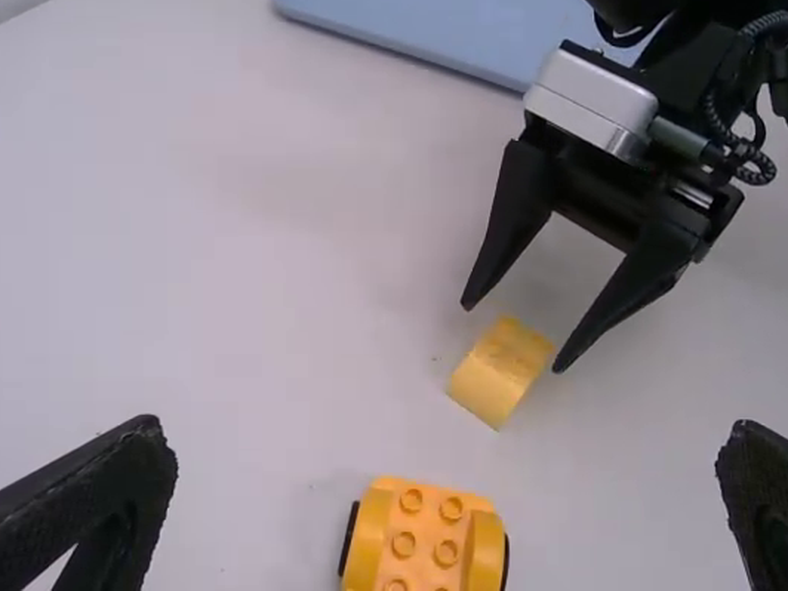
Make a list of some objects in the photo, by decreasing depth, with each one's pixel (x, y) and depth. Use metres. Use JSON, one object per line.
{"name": "yellow block", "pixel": [496, 374], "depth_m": 0.266}
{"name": "yellow block", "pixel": [408, 535], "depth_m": 0.213}

